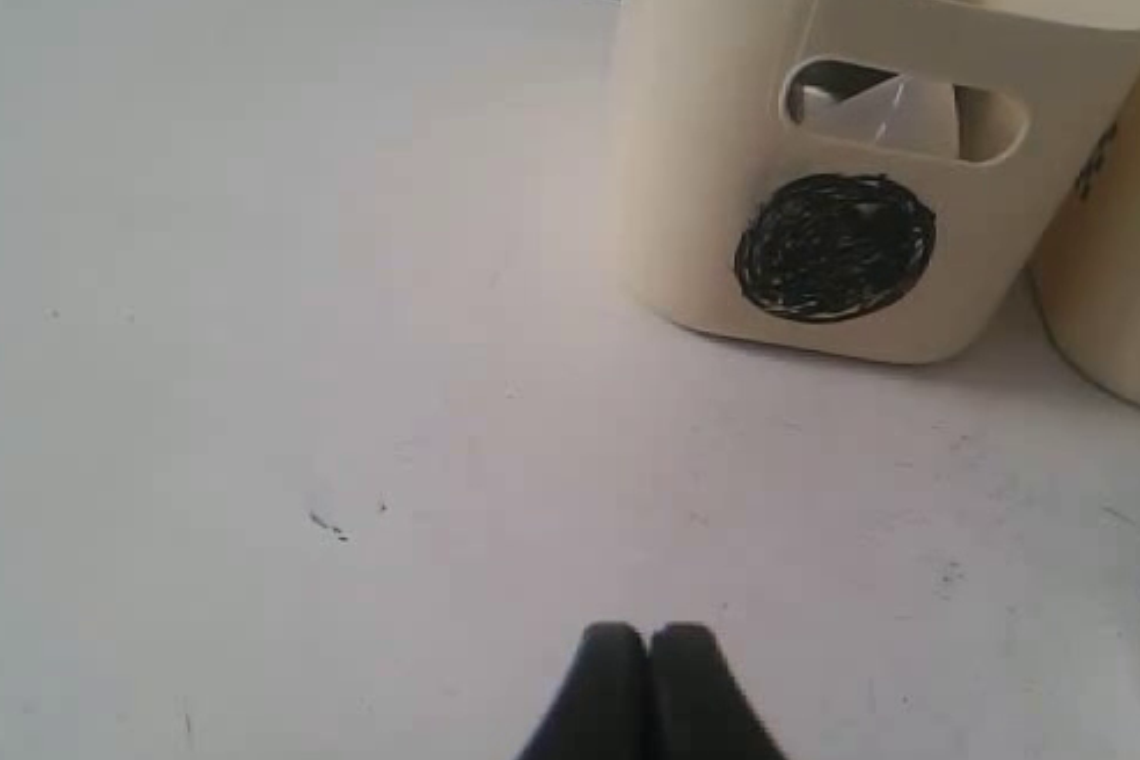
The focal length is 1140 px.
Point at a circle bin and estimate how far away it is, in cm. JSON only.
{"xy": [865, 154], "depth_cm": 36.2}
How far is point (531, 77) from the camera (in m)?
0.58
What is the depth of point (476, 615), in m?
0.30
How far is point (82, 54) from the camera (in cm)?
49.6
